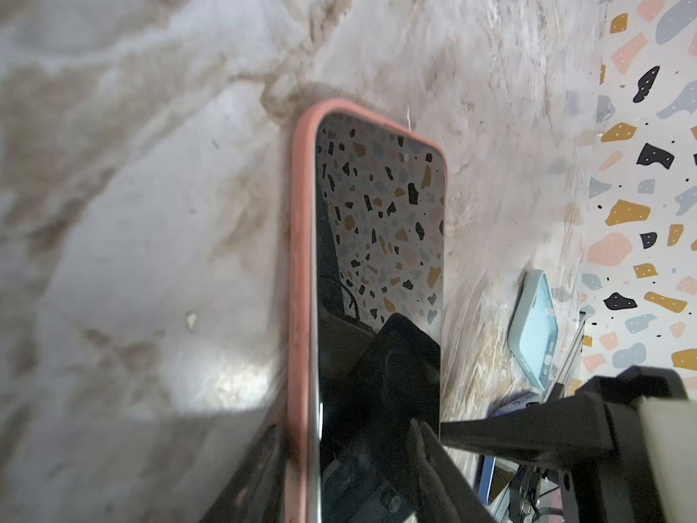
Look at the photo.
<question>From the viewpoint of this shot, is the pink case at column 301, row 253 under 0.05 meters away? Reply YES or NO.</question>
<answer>NO</answer>
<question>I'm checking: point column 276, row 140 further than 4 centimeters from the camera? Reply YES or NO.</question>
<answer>YES</answer>
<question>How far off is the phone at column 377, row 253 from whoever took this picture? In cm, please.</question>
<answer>approx. 11.0 centimeters</answer>
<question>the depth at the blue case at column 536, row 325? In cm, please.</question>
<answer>approx. 30.4 centimeters</answer>
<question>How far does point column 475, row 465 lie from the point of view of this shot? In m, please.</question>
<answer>approx. 0.224 meters</answer>
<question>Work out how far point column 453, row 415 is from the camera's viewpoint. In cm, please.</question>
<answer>approx. 18.7 centimeters</answer>
